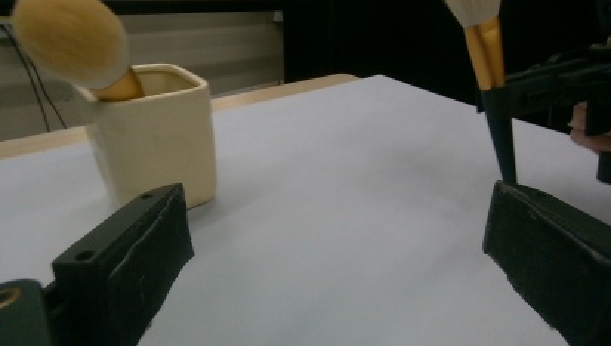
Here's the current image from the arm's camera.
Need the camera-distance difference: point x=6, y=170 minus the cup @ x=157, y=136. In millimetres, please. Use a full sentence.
The depth gap between the cup @ x=157, y=136 and the farther point x=6, y=170 is 88 mm.
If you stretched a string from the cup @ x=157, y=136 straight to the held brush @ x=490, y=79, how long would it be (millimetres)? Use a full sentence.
The cup @ x=157, y=136 and the held brush @ x=490, y=79 are 237 mm apart.
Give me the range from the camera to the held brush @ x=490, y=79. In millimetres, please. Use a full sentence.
Relative to the camera, the held brush @ x=490, y=79 sits at a depth of 222 mm.
